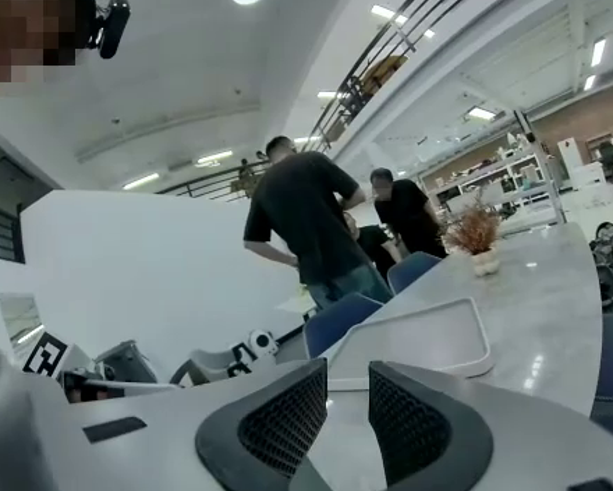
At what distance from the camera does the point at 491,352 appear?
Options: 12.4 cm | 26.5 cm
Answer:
26.5 cm
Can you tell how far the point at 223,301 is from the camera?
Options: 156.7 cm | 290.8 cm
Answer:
290.8 cm
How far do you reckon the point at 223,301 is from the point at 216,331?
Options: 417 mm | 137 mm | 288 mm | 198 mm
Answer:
417 mm
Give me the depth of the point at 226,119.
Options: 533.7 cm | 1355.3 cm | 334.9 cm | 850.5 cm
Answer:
533.7 cm
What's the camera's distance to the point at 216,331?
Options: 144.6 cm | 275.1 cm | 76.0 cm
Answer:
275.1 cm
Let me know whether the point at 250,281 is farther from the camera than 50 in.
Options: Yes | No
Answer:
Yes
